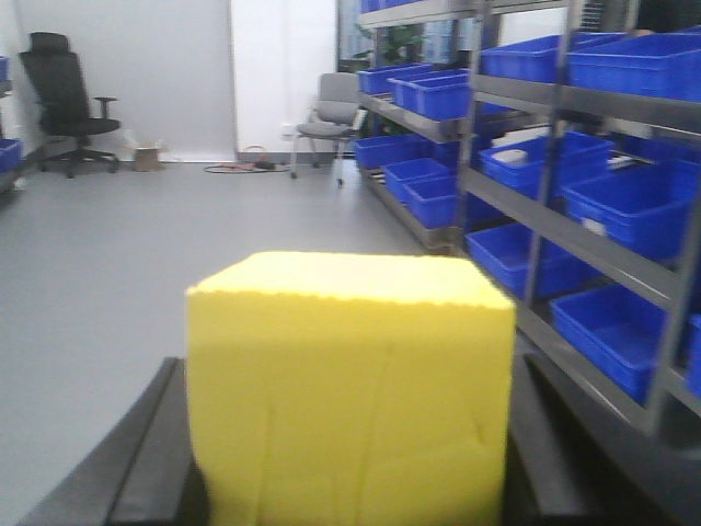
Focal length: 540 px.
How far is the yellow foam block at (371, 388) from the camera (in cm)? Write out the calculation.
True size ~ 4.6 cm
Edges: (187, 388), (510, 388)
Size in the image = 510 - 187 = 323 px
Depth = focal length * true size / size in the image = 540 * 4.6 / 323 = 7.7 cm
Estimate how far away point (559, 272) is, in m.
2.027
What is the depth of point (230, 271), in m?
0.086
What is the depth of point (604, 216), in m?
1.566
